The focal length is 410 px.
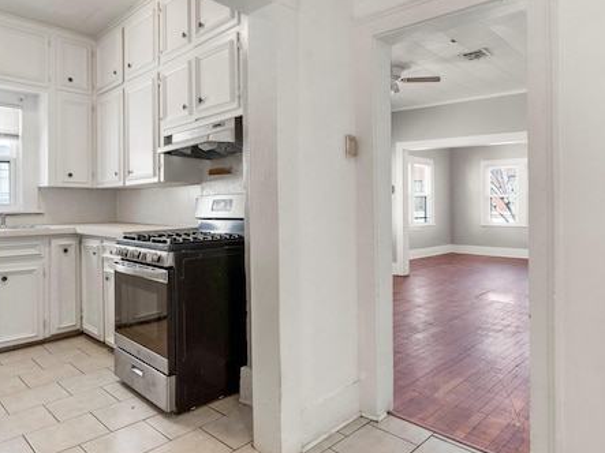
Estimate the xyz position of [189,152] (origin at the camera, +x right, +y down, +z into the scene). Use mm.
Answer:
(-872, -587, 3254)

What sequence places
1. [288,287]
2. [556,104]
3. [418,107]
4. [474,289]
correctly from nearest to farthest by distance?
[556,104], [288,287], [474,289], [418,107]

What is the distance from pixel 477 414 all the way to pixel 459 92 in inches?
183

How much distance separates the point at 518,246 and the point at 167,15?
785 centimetres

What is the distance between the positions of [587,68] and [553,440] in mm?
1466

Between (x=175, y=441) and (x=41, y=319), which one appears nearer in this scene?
(x=175, y=441)

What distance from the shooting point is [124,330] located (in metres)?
2.74

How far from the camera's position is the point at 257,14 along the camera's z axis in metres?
1.85

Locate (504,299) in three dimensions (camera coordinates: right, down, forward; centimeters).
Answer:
(244, 87, 476)

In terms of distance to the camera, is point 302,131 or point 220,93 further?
point 220,93

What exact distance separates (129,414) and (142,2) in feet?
9.92

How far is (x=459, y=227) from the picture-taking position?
9261 millimetres

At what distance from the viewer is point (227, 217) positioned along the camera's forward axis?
116 inches

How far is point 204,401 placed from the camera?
247 cm

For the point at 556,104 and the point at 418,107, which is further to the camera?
the point at 418,107

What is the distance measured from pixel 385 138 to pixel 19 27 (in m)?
3.48

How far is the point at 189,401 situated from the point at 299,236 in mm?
1206

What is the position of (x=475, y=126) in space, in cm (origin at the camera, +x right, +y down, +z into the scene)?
(259, -150, 583)

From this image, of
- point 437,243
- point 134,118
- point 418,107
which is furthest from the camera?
point 437,243

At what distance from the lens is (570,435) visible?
1563 millimetres

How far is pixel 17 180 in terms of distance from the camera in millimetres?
4088

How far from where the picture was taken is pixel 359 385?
2276mm

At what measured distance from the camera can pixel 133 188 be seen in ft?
14.2
